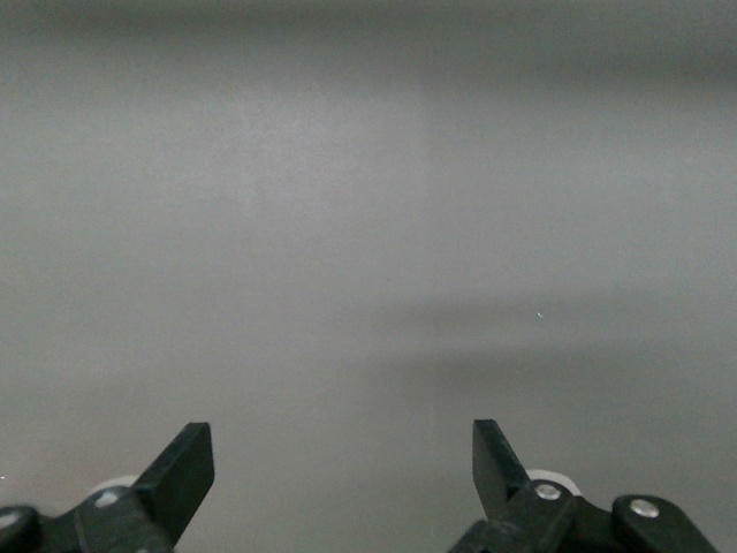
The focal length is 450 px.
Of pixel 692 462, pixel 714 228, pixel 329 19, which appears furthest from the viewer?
pixel 692 462

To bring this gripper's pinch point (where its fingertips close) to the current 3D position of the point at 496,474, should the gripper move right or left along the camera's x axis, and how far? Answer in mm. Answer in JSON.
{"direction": "right", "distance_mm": 44}

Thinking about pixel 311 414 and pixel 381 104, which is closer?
pixel 381 104

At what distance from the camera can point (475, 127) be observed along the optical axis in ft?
1.696

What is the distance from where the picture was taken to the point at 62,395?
56.6 cm

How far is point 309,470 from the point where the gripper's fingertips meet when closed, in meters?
0.461

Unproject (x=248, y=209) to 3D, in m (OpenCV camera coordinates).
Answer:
(-0.147, -0.086, 0.531)

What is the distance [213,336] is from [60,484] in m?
0.294

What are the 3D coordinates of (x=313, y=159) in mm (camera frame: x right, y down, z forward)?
(-68, -143, 522)

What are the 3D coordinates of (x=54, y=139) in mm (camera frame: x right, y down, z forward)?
(-372, -166, 518)

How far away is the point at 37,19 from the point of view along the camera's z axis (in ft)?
1.638

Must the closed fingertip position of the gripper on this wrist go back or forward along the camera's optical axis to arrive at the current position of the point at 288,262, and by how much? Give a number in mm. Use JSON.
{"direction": "forward", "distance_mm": 376}

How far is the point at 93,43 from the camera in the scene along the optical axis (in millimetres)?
503

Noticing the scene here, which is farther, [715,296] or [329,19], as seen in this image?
[715,296]

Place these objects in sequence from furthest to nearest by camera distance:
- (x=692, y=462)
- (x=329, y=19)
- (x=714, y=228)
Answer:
(x=692, y=462), (x=714, y=228), (x=329, y=19)

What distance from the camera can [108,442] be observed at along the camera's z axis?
576 mm

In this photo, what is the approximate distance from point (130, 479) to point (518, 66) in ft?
2.317

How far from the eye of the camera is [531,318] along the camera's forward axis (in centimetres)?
55.0

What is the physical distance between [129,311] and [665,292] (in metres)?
0.662

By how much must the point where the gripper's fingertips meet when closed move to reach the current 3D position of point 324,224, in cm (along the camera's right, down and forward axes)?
(-4.7, -13.1, 36.9)

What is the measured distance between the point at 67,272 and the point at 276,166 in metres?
0.290

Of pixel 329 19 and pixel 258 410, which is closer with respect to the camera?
pixel 329 19

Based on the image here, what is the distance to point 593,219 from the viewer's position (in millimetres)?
533

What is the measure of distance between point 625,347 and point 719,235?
173 mm

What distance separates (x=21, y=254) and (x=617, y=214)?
723 millimetres

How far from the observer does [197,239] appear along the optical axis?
1.758ft

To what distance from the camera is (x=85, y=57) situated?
19.88 inches
